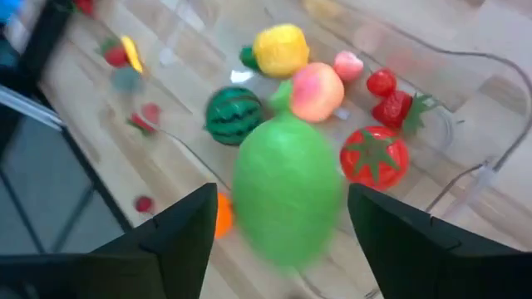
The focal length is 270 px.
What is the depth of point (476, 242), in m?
0.06
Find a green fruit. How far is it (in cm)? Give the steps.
Location: (233, 115)
Edge pixels: (211, 134), (253, 93)
Size in the image = √((253 - 211)² + (134 - 93)²) = 59 px
Real size ≈ 6.0 cm
Distance from the camera = focal length × real size / size in the image = 270 × 6.0 / 59 = 27.5 cm
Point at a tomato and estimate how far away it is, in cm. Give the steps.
Location: (374, 153)
Edge pixels: (343, 146), (407, 166)
Size in the image = √((407 - 343)² + (166 - 146)²) = 67 px
Real size ≈ 5.1 cm
Distance from the camera = focal length × real size / size in the image = 270 × 5.1 / 67 = 20.6 cm
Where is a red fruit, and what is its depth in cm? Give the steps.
Location: (381, 83)
Edge pixels: (373, 74), (391, 92)
Size in the image = √((391 - 373)² + (92 - 74)²) = 25 px
Real size ≈ 2.3 cm
Distance from the camera = focal length × real size / size in the image = 270 × 2.3 / 25 = 24.8 cm
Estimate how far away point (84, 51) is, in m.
0.47
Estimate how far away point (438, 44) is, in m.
0.24
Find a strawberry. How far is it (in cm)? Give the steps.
Location: (150, 110)
Edge pixels: (139, 129), (156, 104)
Size in the image = √((156 - 139)² + (129 - 104)²) = 30 px
Real size ≈ 4.4 cm
Distance from the camera = focal length × real size / size in the image = 270 × 4.4 / 30 = 39.6 cm
